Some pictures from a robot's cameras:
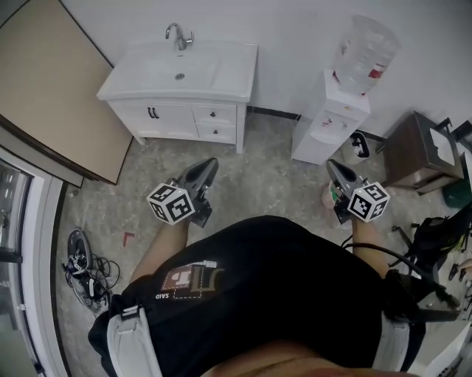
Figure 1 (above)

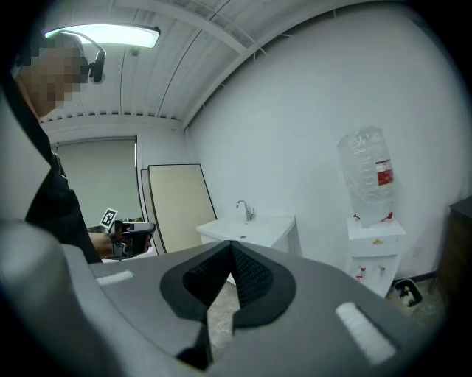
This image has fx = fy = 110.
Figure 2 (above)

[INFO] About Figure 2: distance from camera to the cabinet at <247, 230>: 0.97 m
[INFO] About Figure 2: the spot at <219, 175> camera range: 1.69 m
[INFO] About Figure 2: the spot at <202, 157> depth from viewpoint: 1.99 m
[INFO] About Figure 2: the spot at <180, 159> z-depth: 2.17 m
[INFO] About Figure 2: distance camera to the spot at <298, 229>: 0.94 m
